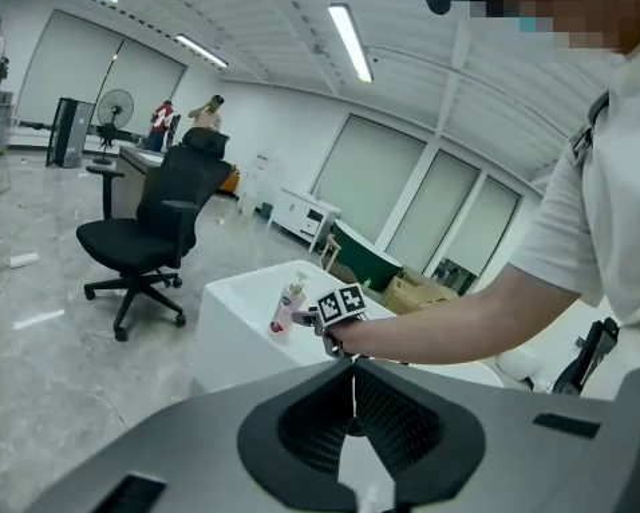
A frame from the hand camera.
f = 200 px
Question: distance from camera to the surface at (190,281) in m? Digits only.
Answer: 1.54

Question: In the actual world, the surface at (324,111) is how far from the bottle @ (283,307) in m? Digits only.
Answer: 4.18

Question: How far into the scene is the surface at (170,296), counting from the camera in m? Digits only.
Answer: 1.29

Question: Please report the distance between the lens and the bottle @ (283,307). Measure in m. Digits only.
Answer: 0.57

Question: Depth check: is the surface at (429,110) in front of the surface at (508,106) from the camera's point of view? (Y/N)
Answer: N

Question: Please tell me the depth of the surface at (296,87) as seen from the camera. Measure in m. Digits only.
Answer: 3.51

